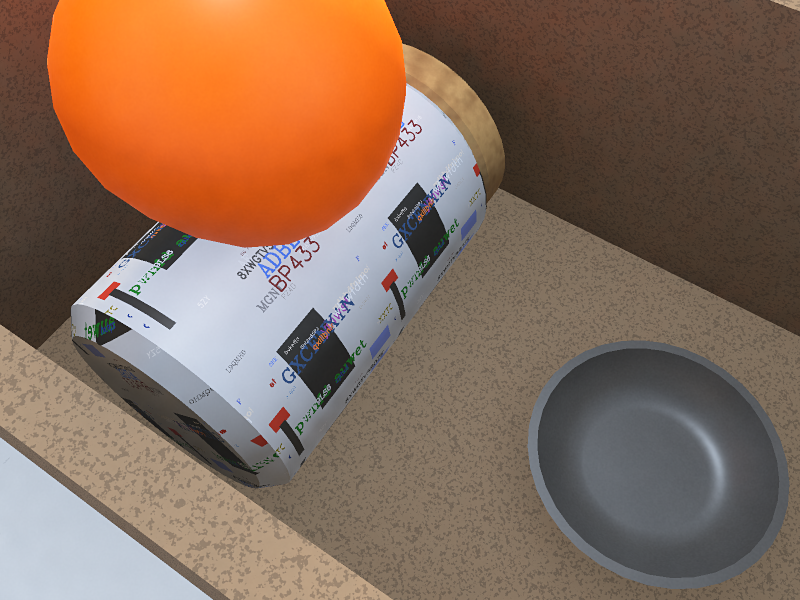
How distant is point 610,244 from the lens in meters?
0.296

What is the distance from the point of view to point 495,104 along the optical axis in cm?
27.6

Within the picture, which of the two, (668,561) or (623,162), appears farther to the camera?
(623,162)

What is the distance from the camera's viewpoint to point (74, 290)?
27.4cm

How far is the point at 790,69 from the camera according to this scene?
0.203m

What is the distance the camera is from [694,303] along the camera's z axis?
283mm

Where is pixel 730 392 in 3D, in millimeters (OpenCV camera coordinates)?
(108, 30, 248)

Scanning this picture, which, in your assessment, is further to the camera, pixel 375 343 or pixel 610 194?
pixel 610 194

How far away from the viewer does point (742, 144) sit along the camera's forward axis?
229 mm

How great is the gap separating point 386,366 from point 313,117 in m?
0.137

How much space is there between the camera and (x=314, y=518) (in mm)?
241

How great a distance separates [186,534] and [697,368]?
0.610 ft

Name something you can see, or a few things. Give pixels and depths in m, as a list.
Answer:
- jar [297, 308]: 0.199 m

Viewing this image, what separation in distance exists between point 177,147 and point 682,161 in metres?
0.170

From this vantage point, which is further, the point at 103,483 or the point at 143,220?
the point at 143,220

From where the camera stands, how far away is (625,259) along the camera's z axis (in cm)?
29.3

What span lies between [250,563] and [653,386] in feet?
0.577

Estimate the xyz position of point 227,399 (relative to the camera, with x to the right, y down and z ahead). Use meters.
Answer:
(-0.042, 0.024, 0.187)
